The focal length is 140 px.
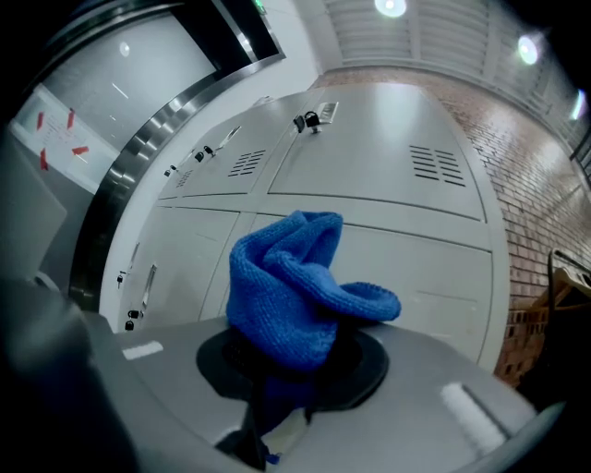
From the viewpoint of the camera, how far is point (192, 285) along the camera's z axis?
0.542ft

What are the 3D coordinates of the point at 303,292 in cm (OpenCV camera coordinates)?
(0.3, 2.6, 6.2)

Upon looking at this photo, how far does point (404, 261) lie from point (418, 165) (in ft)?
0.383

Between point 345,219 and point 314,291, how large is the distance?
0.086 meters

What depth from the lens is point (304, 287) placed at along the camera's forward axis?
6.2 cm

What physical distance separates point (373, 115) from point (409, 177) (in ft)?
0.510

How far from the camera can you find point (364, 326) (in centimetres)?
6.4

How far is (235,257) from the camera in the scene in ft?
0.224

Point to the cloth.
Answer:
[287, 296]

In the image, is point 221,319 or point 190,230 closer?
point 221,319

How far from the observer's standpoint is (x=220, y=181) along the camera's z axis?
0.796 feet

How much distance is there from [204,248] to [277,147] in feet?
0.671

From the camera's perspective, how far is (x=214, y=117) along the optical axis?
0.592m

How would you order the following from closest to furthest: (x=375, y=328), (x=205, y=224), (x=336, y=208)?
(x=375, y=328), (x=336, y=208), (x=205, y=224)

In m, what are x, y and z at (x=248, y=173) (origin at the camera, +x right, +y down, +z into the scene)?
(-0.078, -0.106, 0.215)

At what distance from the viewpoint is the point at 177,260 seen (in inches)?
7.89

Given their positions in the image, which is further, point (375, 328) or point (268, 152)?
point (268, 152)

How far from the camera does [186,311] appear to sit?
0.497 feet
